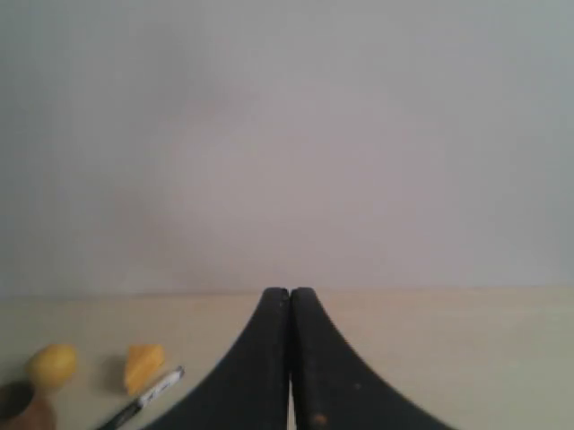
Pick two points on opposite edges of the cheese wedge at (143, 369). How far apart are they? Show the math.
Real size ≈ 4.6 cm
Edge pixels: (125, 369), (157, 369)
Size in the image = 157 - 125 = 32 px
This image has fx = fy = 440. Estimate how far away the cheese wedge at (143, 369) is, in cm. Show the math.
Depth = focal length × real size / size in the image = 440 × 4.6 / 32 = 63.2 cm
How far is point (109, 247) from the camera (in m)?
0.746
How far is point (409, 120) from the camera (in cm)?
58.5
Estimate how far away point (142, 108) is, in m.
0.607
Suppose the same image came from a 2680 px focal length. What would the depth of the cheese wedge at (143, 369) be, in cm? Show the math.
Depth = focal length × real size / size in the image = 2680 × 4.6 / 32 = 385.2 cm
